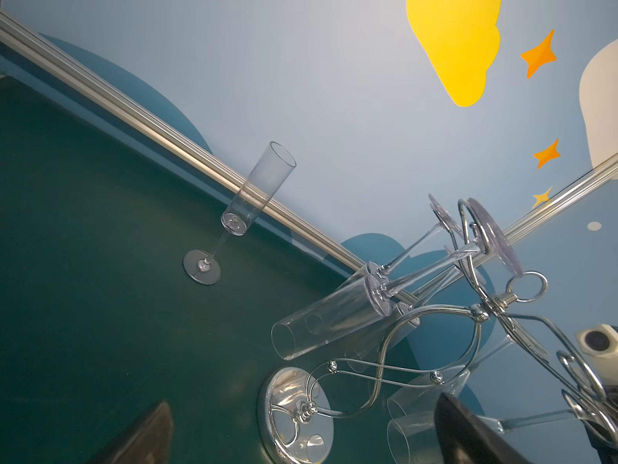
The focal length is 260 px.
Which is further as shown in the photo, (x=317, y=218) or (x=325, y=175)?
(x=317, y=218)

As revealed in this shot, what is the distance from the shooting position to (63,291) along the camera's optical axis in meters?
0.291

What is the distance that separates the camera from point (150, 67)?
1.549 ft

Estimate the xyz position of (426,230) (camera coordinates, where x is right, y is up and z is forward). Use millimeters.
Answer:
(356, -2, 810)

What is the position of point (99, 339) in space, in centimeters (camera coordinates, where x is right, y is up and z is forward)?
(-24.2, -11.6, 28.4)

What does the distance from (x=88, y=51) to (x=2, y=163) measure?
220 mm

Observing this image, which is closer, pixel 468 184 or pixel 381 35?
pixel 381 35

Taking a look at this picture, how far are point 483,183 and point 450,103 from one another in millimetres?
257

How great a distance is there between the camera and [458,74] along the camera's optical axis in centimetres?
55.8

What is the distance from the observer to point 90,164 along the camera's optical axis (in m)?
0.434

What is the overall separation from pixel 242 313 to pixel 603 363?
19.25 inches

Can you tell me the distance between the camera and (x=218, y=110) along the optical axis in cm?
52.8

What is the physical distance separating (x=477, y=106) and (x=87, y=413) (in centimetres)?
80.2

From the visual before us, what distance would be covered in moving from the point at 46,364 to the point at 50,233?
6.31 inches

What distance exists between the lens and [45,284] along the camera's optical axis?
283mm

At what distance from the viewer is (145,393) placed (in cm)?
28.0

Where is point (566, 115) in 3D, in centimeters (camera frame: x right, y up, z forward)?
(58.7, 24.4, 64.8)

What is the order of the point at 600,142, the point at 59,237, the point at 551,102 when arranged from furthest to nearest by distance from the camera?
the point at 600,142 > the point at 551,102 > the point at 59,237

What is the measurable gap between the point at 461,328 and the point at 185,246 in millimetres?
853

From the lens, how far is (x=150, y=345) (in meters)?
0.317

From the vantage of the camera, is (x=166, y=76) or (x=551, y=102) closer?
(x=166, y=76)

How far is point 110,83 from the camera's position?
1.557 feet

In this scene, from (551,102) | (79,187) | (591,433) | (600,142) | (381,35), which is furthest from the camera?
(600,142)
